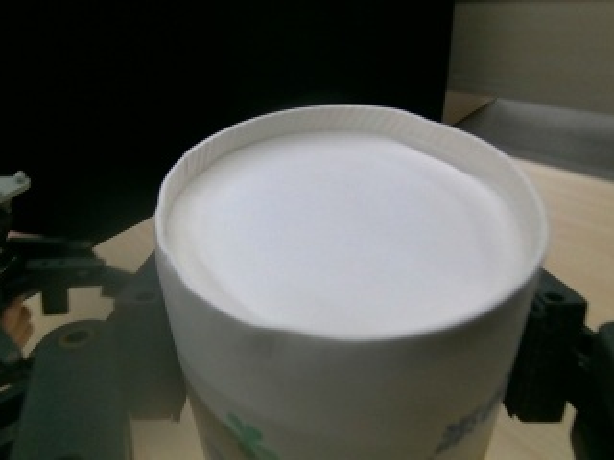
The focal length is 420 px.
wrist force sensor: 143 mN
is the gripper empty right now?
No, it's not empty.
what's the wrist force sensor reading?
The wrist force sensor reads 143 mN.
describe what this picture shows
A white paper cup, seen upside down with its recessed base facing up, sits between the dark jaws of a gripper above a light wood-look surface.
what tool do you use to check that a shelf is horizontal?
A spirit level.
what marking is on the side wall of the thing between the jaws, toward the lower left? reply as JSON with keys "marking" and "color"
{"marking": "leaf- or flower-like print", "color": "green"}
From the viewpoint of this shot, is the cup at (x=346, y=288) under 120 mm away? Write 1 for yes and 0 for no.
1
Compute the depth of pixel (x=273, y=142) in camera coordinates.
106 mm
